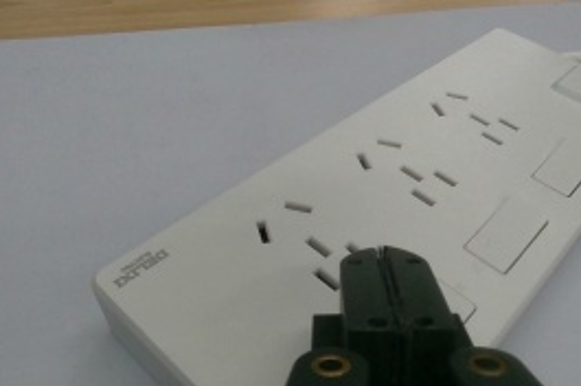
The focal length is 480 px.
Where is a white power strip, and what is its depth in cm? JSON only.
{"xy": [465, 174], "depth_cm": 15.6}
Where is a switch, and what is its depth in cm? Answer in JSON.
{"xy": [507, 235], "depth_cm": 14.1}
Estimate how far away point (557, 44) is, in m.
0.274
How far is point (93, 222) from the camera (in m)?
0.161
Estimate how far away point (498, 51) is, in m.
0.211
